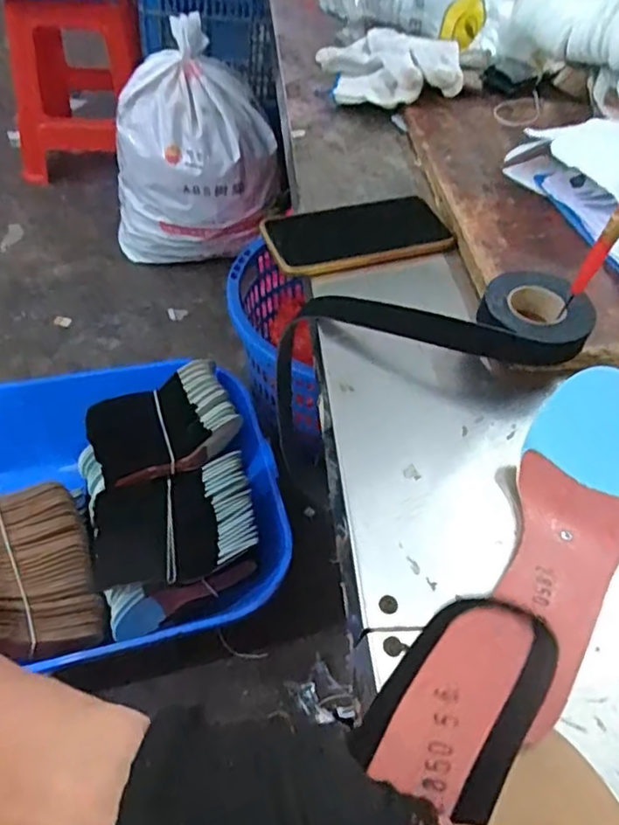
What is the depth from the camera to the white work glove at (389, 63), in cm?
72.2
